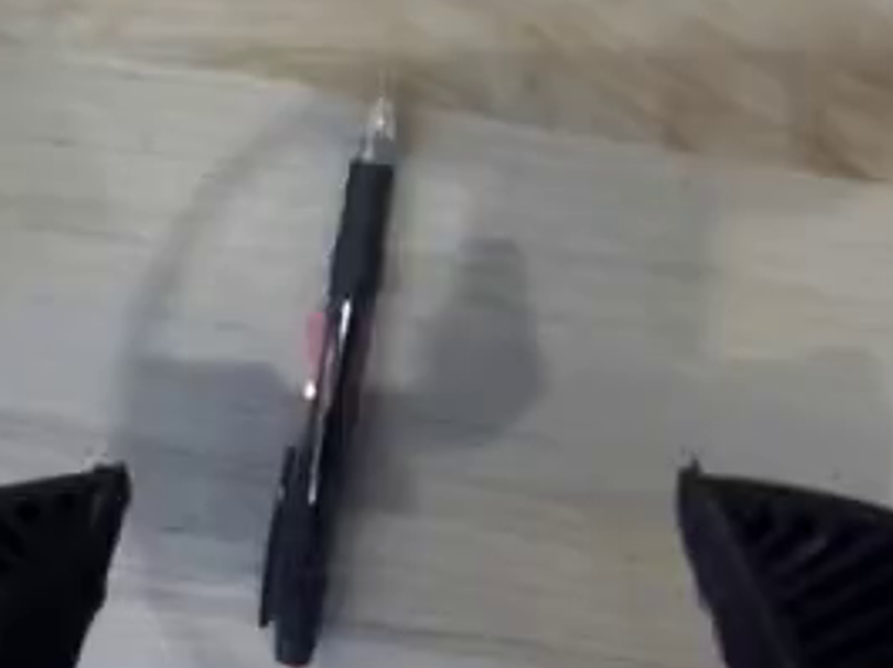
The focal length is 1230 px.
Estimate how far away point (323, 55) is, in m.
0.30
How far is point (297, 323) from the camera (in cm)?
30.5
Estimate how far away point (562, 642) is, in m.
0.32
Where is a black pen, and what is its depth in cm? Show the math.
Location: (313, 478)
Opposite edges: (280, 664), (380, 99)
Size in the image = √((380 - 280)² + (664 - 99)²) = 574 px
True size ≈ 14.2 cm
Depth = focal length × true size / size in the image = 1230 × 14.2 / 574 = 30.4 cm
